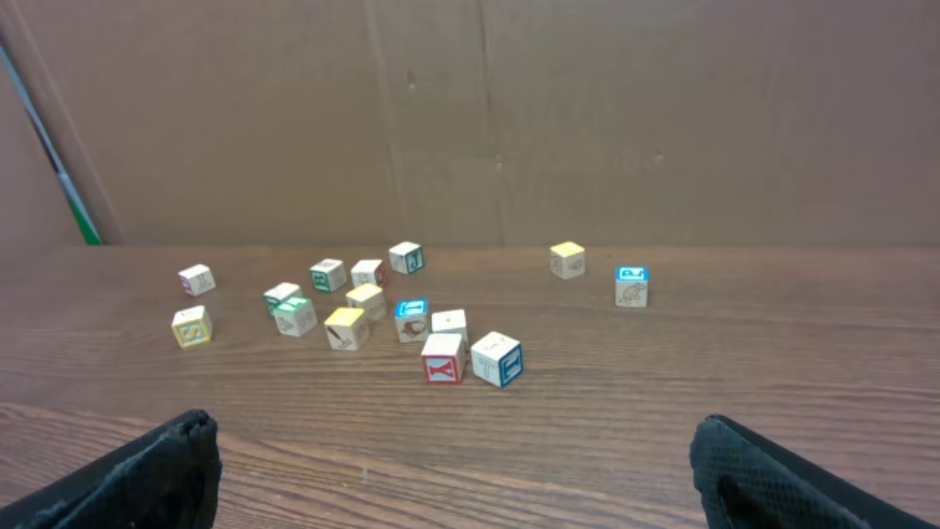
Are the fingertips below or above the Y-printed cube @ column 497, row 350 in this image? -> Below
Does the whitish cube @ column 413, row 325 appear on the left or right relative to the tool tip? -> left
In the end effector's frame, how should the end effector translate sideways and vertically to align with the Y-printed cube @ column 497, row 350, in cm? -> right: 2.3, then down: 15.3
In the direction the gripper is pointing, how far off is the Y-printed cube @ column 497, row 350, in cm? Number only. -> 24.9
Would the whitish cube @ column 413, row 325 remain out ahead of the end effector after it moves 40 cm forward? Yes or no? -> No
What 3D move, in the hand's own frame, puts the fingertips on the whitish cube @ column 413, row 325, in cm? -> left: 5.2, then down: 17.3, then forward: 31.9
